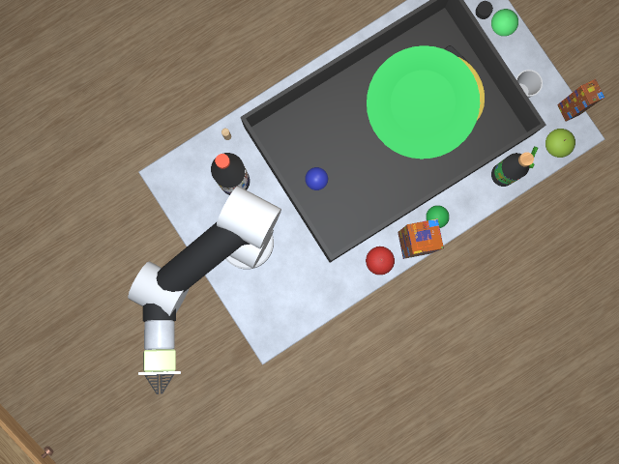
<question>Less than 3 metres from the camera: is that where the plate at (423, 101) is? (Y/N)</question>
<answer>Y</answer>
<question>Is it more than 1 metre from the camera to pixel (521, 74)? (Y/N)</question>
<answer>Y</answer>
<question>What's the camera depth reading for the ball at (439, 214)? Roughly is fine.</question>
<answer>about 2.0 metres</answer>
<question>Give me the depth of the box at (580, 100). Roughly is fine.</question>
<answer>about 2.0 metres</answer>
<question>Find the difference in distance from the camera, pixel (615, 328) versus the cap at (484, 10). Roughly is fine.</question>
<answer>about 0.6 metres</answer>
